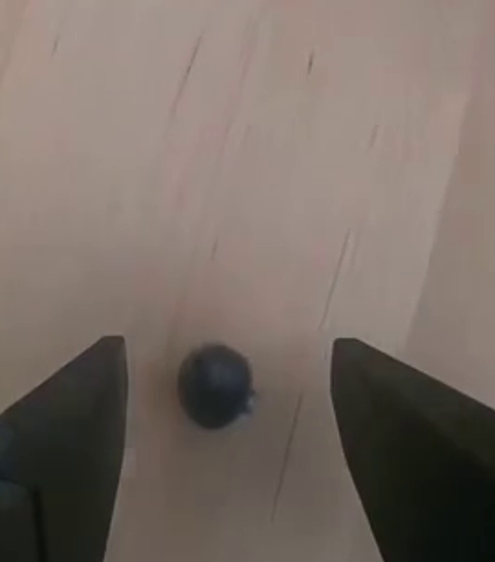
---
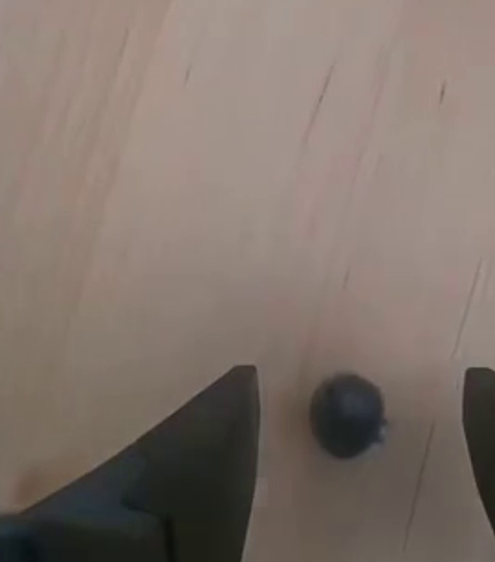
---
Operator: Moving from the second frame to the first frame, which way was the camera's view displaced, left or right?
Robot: Right.
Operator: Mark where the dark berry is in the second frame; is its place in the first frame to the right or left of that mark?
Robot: Left.
